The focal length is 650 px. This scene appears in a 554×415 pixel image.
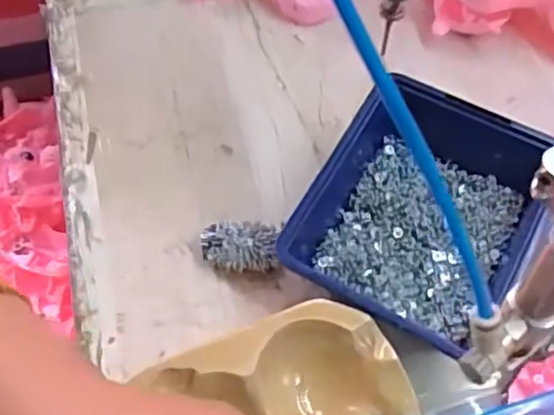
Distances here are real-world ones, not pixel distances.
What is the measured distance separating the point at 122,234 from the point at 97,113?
0.123 meters

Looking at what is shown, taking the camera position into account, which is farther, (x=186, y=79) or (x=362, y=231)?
(x=186, y=79)

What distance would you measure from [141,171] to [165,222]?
0.056m

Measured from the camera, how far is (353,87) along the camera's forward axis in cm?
53.5

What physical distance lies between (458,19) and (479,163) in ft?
0.555

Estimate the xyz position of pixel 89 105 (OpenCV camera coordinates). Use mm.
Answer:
(-159, -89, 558)

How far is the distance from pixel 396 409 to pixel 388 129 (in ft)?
0.655

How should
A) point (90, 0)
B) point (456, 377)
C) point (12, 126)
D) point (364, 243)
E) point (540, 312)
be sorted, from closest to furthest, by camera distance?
point (540, 312)
point (456, 377)
point (364, 243)
point (90, 0)
point (12, 126)

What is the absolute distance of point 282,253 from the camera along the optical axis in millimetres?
413

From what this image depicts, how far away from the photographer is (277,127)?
53.4 centimetres

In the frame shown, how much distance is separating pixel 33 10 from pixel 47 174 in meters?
0.354

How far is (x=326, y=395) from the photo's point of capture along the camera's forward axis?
1.256ft

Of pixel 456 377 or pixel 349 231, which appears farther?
pixel 349 231

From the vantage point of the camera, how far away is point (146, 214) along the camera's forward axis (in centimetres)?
49.5

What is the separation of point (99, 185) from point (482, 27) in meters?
0.358

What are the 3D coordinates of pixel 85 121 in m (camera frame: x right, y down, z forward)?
(-0.158, -0.073, 0.544)

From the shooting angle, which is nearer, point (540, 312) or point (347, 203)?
point (540, 312)

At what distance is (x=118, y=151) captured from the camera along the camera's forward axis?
533mm

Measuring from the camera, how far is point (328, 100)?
54.3 cm

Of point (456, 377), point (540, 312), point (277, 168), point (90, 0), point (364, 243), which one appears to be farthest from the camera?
point (90, 0)

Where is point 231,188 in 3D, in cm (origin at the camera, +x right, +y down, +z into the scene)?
(-3.5, -1.6, 50.5)

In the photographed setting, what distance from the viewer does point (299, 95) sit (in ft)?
1.833

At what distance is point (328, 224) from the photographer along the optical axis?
467 millimetres
